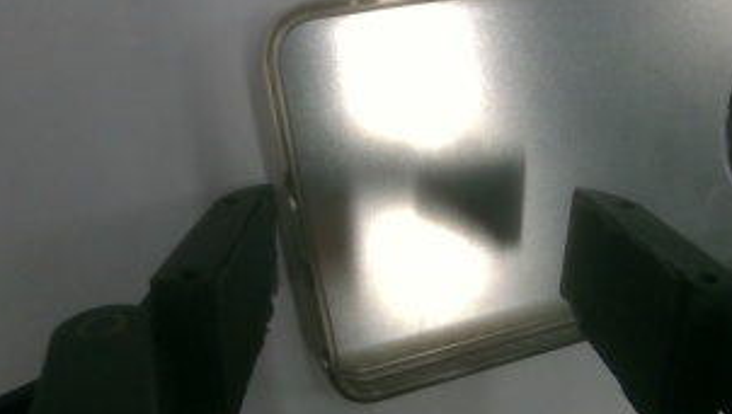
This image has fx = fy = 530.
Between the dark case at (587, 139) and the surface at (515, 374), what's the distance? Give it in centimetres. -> 5.9
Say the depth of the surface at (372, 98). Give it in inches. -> 4.1
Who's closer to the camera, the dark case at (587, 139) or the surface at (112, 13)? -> surface at (112, 13)
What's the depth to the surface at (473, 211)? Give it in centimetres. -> 11.6
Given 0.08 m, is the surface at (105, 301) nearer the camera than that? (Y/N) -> N
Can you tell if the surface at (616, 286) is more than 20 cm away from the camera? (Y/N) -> N
